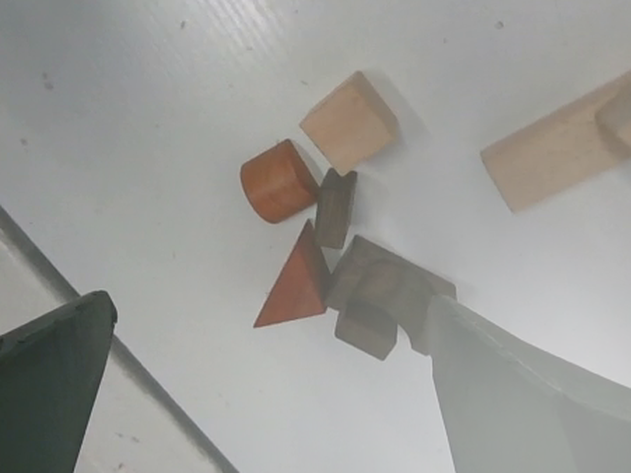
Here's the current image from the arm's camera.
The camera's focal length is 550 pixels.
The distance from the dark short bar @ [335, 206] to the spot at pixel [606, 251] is 13.3 cm.
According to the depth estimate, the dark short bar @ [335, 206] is 25.1 cm from the camera.
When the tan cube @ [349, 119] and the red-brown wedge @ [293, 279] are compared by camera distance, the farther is the red-brown wedge.
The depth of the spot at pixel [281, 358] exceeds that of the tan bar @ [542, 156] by 9.3 cm.
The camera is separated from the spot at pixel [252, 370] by 34.1 cm.
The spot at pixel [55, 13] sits 26.3 cm from the camera.
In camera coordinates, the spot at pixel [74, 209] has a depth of 31.1 cm.
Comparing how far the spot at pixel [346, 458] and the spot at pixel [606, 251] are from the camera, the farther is the spot at pixel [346, 458].
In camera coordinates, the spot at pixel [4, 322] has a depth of 35.4 cm.
